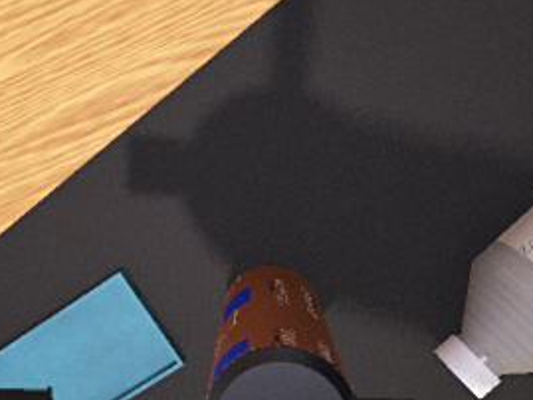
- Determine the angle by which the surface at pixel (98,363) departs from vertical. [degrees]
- Roughly 90°
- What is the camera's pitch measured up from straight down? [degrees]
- Roughly 6°
